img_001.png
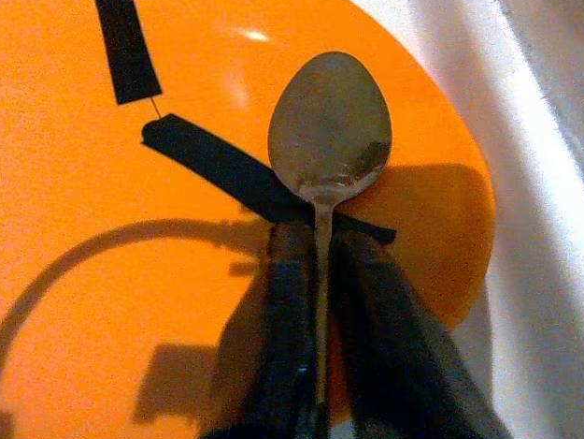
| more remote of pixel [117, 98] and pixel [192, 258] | pixel [117, 98] |
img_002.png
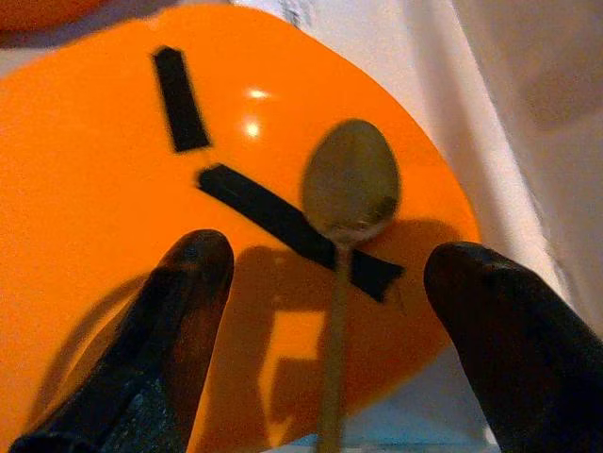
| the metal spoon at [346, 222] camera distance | 140 millimeters |
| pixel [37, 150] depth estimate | 157 millimeters |
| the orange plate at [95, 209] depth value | 149 millimeters |
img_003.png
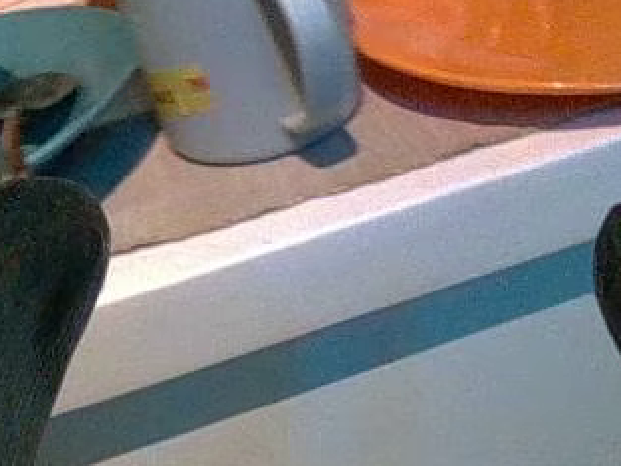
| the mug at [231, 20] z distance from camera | 240 millimeters |
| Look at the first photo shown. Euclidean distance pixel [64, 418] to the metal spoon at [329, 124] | 105 millimeters |
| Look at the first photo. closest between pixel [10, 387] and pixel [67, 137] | pixel [10, 387] |
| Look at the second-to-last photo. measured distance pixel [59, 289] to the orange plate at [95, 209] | 34 millimeters |
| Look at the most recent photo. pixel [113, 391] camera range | 246 millimeters |
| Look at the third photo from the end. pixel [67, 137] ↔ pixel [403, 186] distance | 110 millimeters |
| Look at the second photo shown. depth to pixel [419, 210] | 146 millimeters |
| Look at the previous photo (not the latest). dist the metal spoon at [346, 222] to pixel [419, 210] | 30 millimeters |
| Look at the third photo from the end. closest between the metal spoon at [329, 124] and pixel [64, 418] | pixel [64, 418] |
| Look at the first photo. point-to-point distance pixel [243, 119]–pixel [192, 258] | 51 millimeters |
